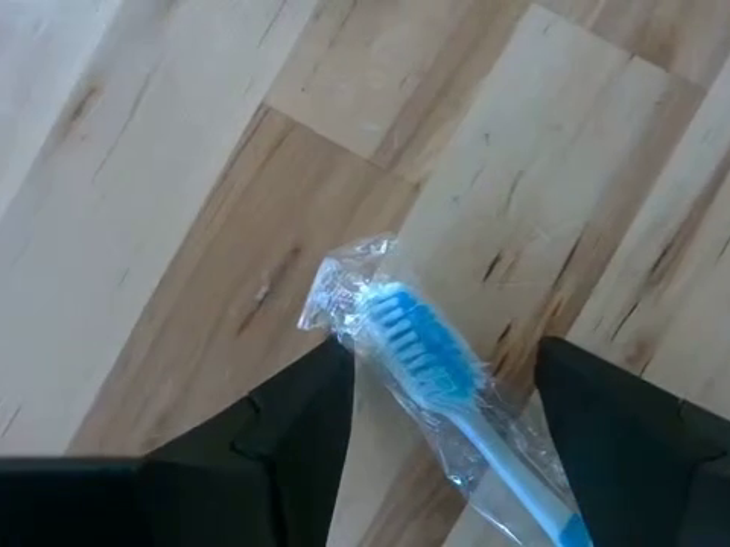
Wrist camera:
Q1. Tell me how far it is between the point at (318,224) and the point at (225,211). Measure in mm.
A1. 23 millimeters

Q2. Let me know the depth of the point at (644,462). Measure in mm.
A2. 64 millimeters

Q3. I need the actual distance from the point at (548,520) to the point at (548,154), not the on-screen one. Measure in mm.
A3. 83 millimeters

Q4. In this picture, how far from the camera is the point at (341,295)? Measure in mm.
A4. 114 millimeters

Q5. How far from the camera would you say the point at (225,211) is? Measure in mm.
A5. 119 millimeters

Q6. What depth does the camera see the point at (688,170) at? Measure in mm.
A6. 104 millimeters

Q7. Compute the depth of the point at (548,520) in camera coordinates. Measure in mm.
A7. 107 millimeters

